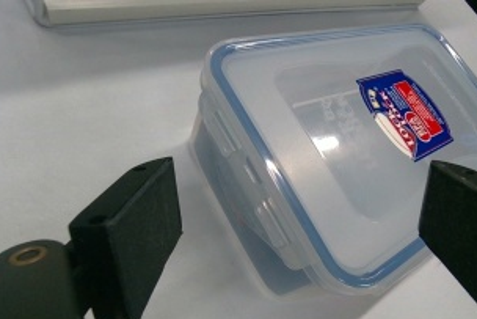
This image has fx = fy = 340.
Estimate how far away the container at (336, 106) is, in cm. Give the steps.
True size ≈ 12.5 cm
Opposite edges: (258, 38), (429, 253)
Apparent size = √((429 - 258)² + (253 - 38)²) = 275 px
Depth = focal length · true size / apparent size = 340 · 12.5 / 275 = 15.5 cm
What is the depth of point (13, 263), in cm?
6.6
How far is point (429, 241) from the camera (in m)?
0.102
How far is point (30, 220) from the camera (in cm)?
15.1
